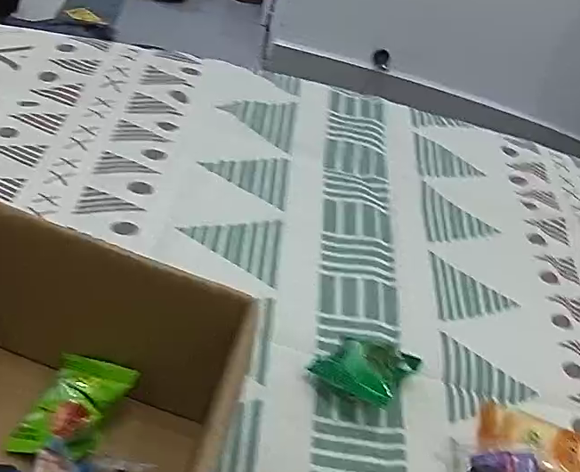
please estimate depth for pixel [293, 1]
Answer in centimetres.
157.3 centimetres.
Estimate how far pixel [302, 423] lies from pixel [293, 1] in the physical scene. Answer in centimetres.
140.3 centimetres.
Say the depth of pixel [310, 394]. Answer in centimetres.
36.4 centimetres.
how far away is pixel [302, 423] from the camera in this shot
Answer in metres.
0.347 metres.
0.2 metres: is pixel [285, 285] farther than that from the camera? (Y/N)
Y.
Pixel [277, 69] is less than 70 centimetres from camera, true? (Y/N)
N.
